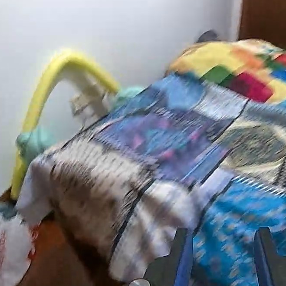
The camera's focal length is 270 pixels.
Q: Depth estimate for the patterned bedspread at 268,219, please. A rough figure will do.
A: 16 in
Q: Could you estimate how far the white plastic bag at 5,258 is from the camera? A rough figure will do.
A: 31 in
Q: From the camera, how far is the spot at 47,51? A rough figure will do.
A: 45 in
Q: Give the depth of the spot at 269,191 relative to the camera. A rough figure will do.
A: 18 in
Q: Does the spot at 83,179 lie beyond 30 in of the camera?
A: nope
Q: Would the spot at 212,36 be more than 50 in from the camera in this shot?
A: yep
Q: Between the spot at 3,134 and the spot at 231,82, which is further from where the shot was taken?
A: the spot at 3,134
